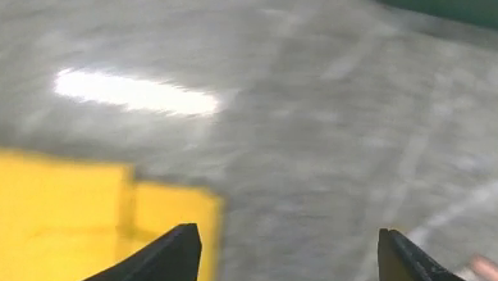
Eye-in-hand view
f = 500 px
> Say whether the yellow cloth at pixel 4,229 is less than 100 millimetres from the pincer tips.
no
